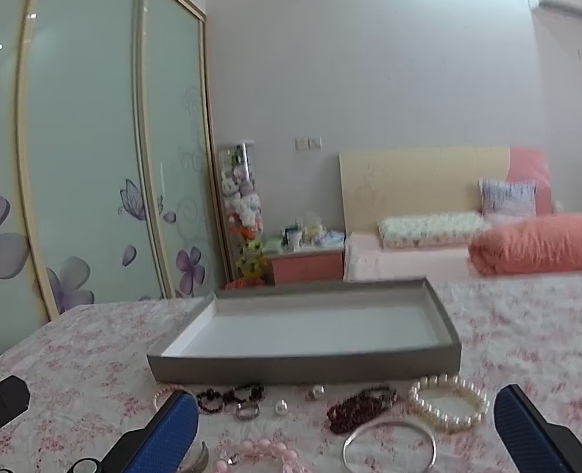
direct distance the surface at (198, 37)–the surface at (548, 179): 2.69 m
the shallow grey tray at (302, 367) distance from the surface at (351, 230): 2.08 m
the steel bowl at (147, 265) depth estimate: steel bowl not visible
